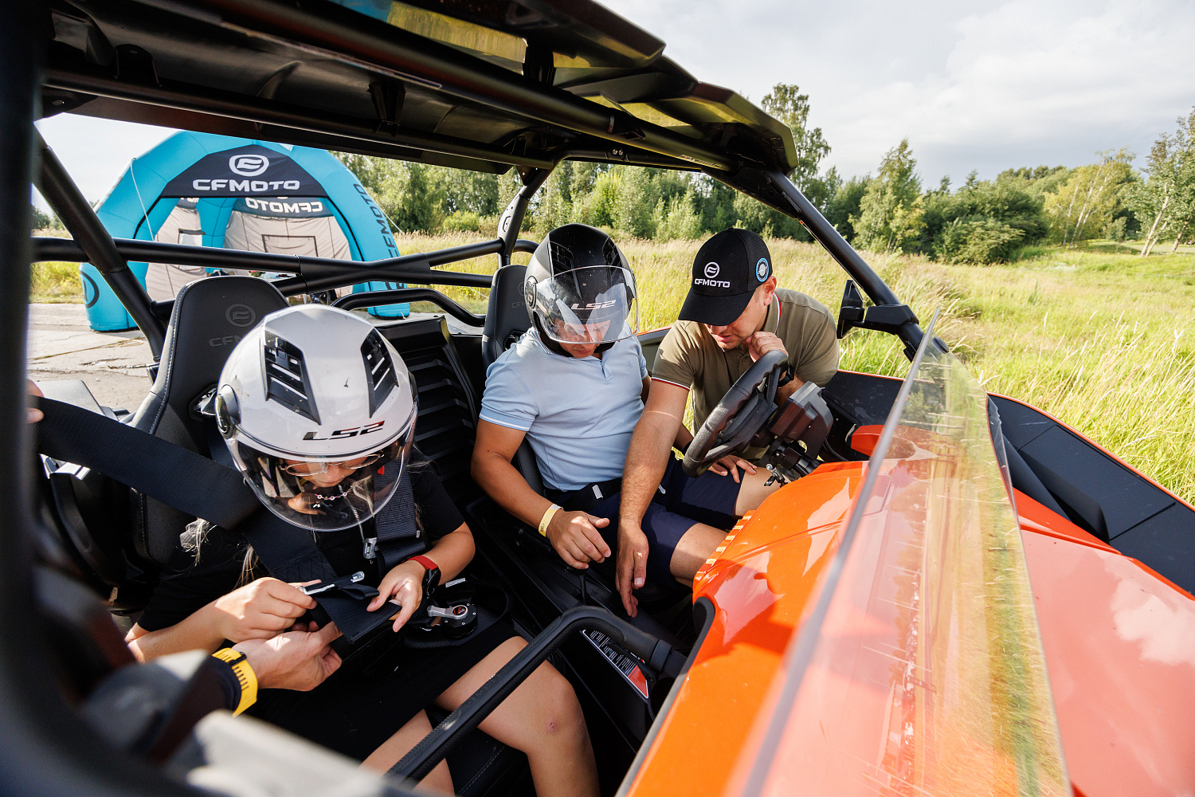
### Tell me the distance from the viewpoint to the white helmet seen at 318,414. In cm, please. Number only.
86.2

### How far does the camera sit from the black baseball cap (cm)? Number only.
133.5

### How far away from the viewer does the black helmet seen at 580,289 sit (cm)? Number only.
129.5

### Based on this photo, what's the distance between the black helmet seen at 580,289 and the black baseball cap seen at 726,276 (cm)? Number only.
30.1

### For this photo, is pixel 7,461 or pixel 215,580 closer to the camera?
pixel 7,461

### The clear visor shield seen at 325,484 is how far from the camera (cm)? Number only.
90.2

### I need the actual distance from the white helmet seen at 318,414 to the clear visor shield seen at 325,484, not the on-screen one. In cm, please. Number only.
10.5

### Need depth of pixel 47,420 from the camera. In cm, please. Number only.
81.2

